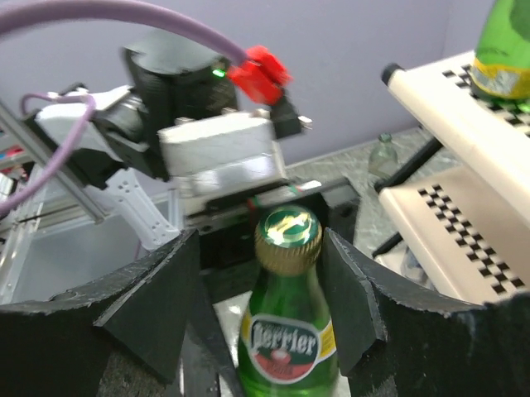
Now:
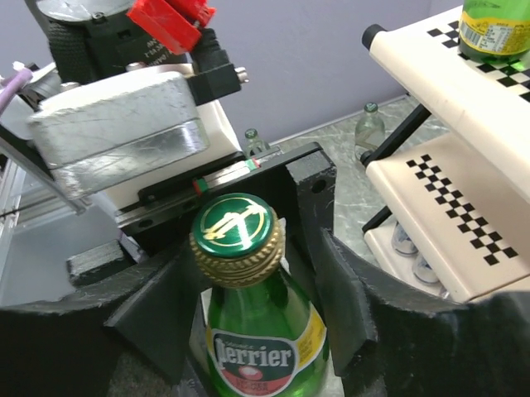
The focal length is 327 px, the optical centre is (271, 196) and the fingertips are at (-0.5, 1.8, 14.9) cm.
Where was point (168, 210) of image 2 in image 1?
[225, 220]
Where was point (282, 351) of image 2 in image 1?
[310, 338]
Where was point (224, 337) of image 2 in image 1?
[264, 322]
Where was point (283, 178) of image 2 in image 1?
[318, 202]
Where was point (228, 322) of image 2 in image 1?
[268, 309]
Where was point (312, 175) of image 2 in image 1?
[343, 203]
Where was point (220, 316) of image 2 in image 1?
[262, 304]
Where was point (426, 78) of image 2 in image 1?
[440, 114]
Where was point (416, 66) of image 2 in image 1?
[431, 103]
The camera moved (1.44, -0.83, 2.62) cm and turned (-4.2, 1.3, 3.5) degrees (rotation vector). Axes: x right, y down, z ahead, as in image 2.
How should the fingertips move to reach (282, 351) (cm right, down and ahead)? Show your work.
Match in image 1: (310, 338)
Lens distortion: small
Corrected for the turn = (310, 338) rotated by (4.2, -1.3, -3.5) degrees = (309, 308)
Parallax in y = 308 − 351 = -43 px
Pixels from centre = 308 − 196 = 112 px
Depth = (focal length × move down − pixels from centre × move ahead) ÷ parallax = (327 × (-0.83) − 112 × 2.62) ÷ (-43) = (-271.41 − 293.44) ÷ (-43) = -564.85 ÷ (-43) = 13.1 cm
Right of the camera = (x − centre x) × depth ÷ focal length = (282 − 271) × 13.1 ÷ 327 = 0.4 cm
Down from the camera = (y − centre y) × depth ÷ focal length = (351 − 196) × 13.1 ÷ 327 = 6.2 cm
Offset = (right, down, depth) − fingertips = (0.4, 6.2, 13.1) − (-0.5, 1.8, 14.9) = (0.9, 4.4, -1.8) cm
Between the fingers? maybe
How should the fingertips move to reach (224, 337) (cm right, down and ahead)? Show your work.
Match in image 1: (264, 322)
Lens distortion: small
Corrected for the turn = (264, 322) rotated by (4.2, -1.3, -3.5) degrees = (264, 296)
Parallax in y = 296 − 337 = -41 px
Pixels from centre = 296 − 196 = 100 px
Depth = (focal length × move down − pixels from centre × move ahead) ÷ parallax = (327 × (-0.83) − 100 × 2.62) ÷ (-41) = (-271.41 − 262) ÷ (-41) = -533.41 ÷ (-41) = 13.0 cm
Right of the camera = (x − centre x) × depth ÷ focal length = (224 − 271) × 13.0 ÷ 327 = -1.9 cm
Down from the camera = (y − centre y) × depth ÷ focal length = (337 − 196) × 13.0 ÷ 327 = 5.6 cm
Offset = (right, down, depth) − fingertips = (-1.9, 5.6, 13.0) − (-0.5, 1.8, 14.9) = (-1.4, 3.8, -1.9) cm
Between the fingers? maybe
